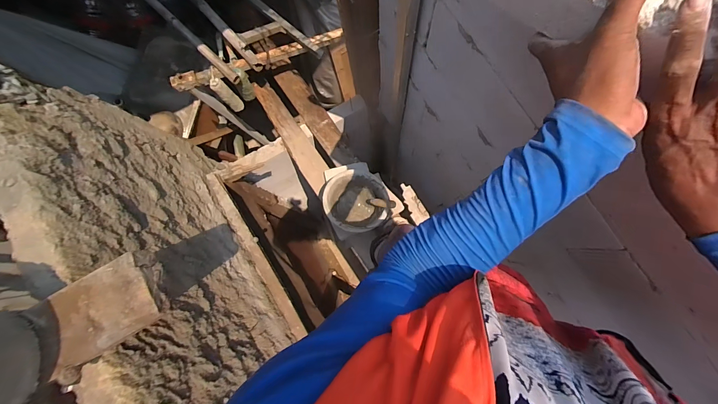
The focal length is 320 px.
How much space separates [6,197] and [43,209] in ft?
0.165

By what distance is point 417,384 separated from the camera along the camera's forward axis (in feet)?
0.658

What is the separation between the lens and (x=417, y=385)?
20.0 centimetres

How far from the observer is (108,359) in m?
0.547

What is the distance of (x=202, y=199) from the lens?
1152 mm

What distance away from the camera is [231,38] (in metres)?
1.416

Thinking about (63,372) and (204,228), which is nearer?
(63,372)

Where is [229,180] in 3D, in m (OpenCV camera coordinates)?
(-0.527, -0.087, 1.318)

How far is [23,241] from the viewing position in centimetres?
57.6

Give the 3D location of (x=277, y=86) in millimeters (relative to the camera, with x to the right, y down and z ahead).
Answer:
(-418, -590, 1648)

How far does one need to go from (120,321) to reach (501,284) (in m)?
0.593

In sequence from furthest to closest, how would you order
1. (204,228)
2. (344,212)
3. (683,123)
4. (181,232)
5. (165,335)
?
(344,212) > (204,228) > (181,232) > (165,335) > (683,123)

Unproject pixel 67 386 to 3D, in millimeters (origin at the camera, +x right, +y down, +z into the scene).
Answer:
(-459, 291, 508)

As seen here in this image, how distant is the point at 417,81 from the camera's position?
3.323 feet

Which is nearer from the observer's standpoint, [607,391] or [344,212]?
[607,391]

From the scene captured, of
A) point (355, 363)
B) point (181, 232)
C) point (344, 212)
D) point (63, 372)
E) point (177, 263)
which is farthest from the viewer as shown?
point (344, 212)

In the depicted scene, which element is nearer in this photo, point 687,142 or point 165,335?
point 687,142

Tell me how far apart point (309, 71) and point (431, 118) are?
71.06 inches

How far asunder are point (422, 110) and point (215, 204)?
0.828 meters

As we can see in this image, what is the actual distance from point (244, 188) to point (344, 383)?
1.391 m

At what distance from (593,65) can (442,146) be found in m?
0.936

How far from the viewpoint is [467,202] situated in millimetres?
332

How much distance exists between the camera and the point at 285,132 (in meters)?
1.575
